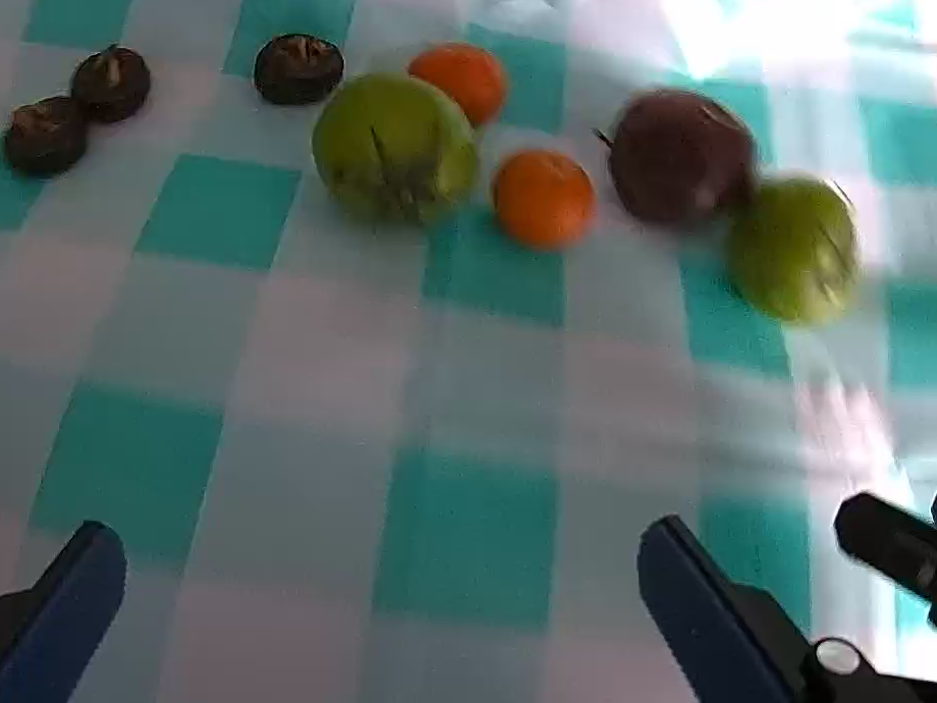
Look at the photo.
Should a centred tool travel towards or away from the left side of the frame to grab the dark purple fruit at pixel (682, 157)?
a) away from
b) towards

a)

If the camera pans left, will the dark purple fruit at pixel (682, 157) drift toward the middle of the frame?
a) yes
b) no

b)

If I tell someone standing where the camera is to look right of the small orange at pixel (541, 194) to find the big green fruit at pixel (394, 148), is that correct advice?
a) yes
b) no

b)

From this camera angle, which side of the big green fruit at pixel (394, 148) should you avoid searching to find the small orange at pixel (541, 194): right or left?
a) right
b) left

b)

